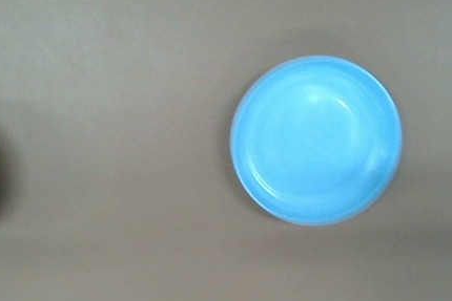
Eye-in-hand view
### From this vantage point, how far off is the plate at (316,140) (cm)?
49.6 cm

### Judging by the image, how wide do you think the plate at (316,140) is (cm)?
20.0 cm

